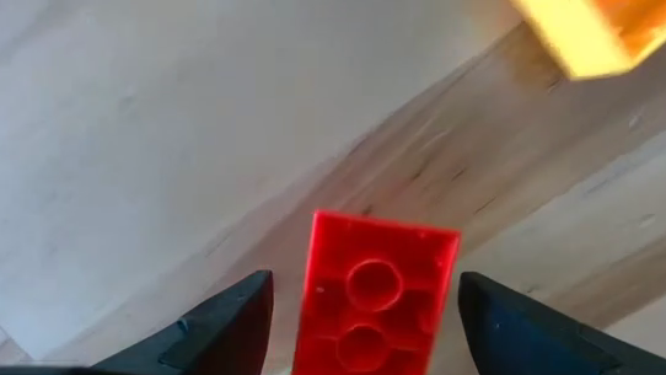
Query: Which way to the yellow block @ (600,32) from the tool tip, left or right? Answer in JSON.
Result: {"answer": "right"}
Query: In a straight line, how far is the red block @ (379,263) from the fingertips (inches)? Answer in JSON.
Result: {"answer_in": 0.8}
